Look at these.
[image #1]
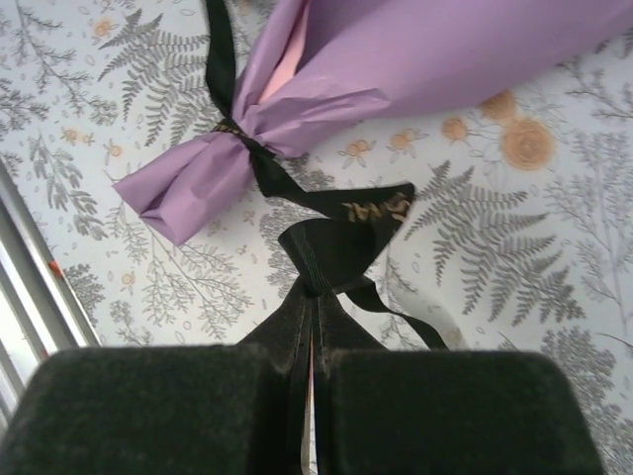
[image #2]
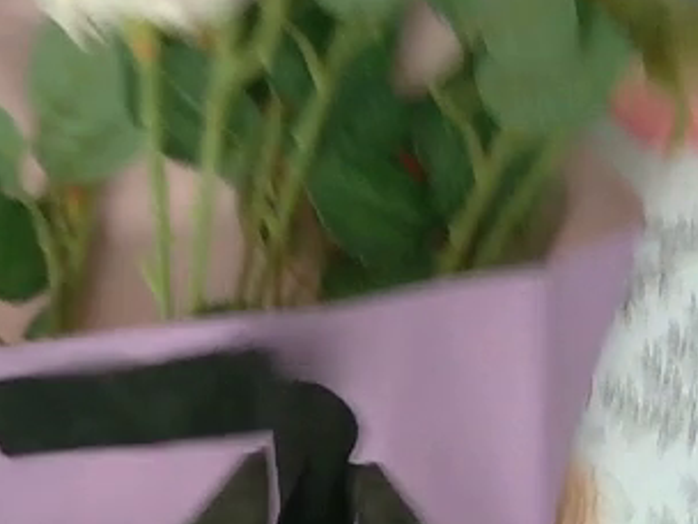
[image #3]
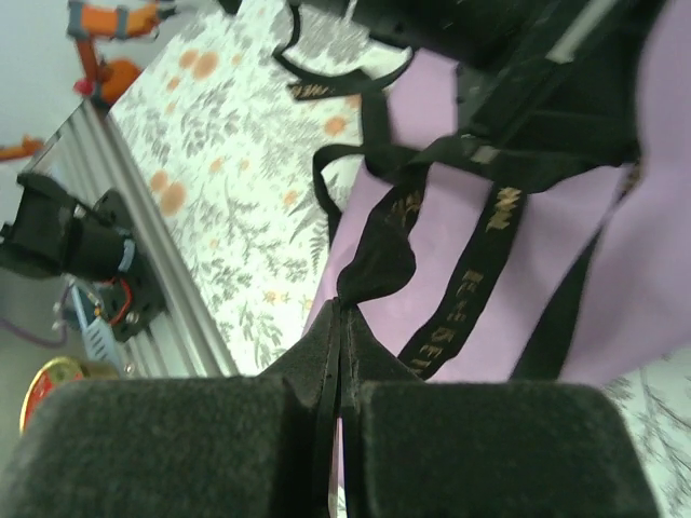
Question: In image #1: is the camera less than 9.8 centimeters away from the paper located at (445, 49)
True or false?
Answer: False

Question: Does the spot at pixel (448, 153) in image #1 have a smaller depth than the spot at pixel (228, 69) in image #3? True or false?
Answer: True

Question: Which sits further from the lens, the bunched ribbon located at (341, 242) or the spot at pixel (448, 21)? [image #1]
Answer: The spot at pixel (448, 21)

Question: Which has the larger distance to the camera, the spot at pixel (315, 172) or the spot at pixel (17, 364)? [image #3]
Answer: The spot at pixel (17, 364)

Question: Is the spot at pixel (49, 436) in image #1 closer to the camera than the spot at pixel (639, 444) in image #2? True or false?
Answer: True

